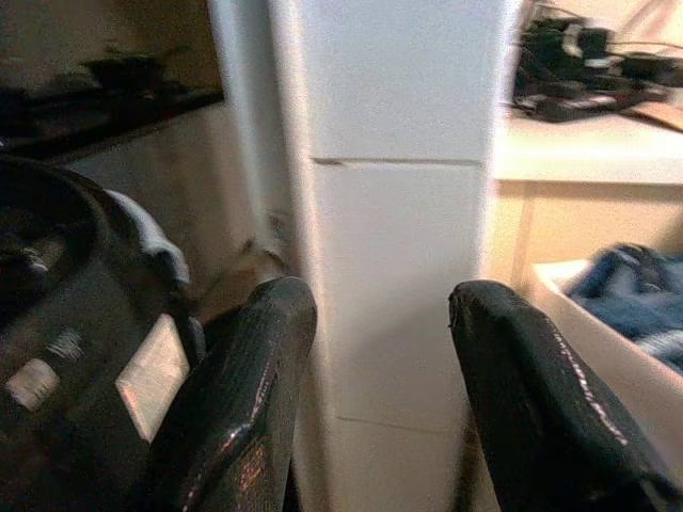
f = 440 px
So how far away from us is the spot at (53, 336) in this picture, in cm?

About 19.4 cm

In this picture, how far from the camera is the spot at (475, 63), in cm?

About 26.3 cm

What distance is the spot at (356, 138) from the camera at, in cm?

About 29.6 cm

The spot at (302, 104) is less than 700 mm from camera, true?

Yes

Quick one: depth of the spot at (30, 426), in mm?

About 174 mm

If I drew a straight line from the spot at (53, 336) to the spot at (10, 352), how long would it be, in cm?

About 1.8 cm

